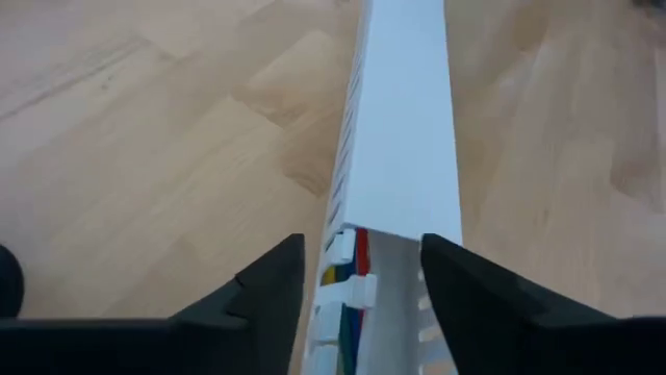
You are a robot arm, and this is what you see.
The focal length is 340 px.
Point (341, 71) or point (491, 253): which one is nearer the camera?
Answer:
Point (491, 253).
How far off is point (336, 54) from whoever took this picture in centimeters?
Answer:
25 centimetres.
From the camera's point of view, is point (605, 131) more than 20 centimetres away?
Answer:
Yes.
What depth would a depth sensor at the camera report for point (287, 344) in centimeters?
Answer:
9 centimetres.
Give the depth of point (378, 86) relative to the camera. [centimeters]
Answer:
16 centimetres.
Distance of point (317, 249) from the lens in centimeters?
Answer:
17 centimetres.
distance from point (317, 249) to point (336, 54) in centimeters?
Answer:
15 centimetres.
